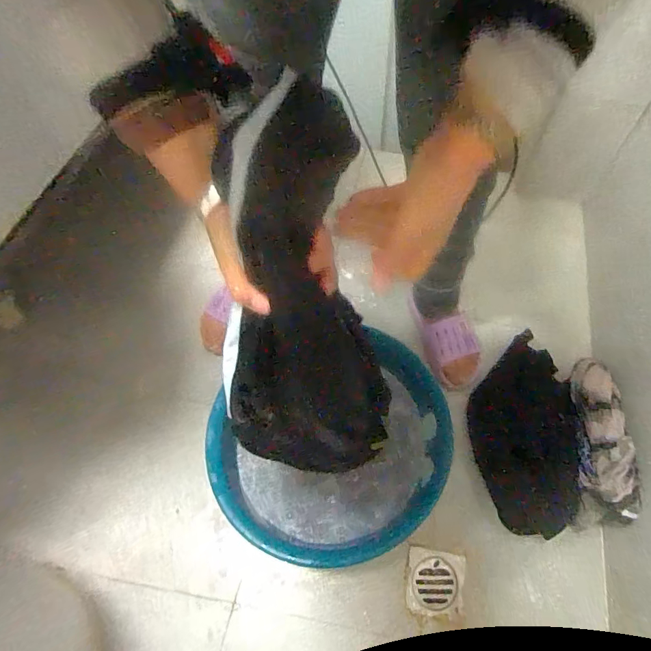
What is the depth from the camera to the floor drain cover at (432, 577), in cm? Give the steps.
Opposite edges: (435, 550), (435, 618)
Real span across the view ≈ 11.0 cm
Apparent span = 618 - 550 = 68 px
Focal length ≈ 430 px
Distance from the camera = focal length × real span / apparent span = 430 × 11.0 / 68 = 69.6 cm
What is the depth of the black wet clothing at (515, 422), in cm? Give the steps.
Opposite edges: (504, 351), (552, 538)
Real span across the view ≈ 35.0 cm
Apparent span = √((552 - 504)² + (538 - 351)²) = 193 px
Distance from the camera = focal length × real span / apparent span = 430 × 35.0 / 193 = 78.0 cm
